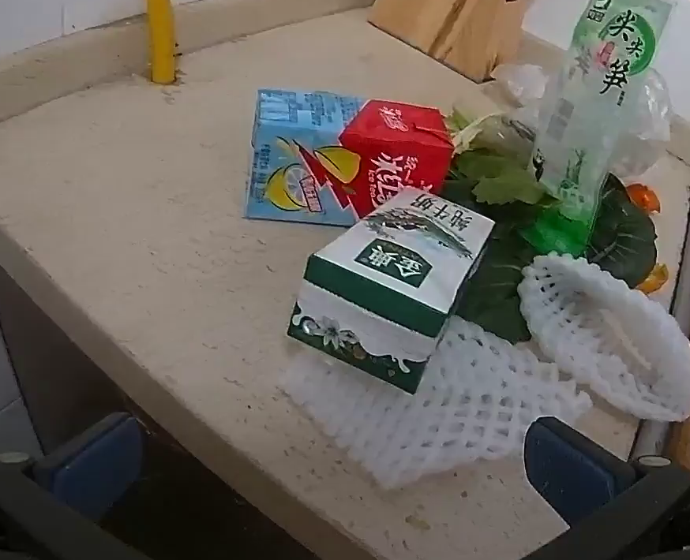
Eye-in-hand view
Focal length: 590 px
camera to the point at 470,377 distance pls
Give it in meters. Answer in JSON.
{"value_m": 0.25}
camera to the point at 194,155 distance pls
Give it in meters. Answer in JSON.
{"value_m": 0.36}
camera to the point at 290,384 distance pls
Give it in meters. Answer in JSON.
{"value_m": 0.24}
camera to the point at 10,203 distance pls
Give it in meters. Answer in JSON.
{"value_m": 0.29}
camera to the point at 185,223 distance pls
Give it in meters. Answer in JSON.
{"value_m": 0.31}
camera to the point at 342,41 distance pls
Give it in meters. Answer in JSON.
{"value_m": 0.55}
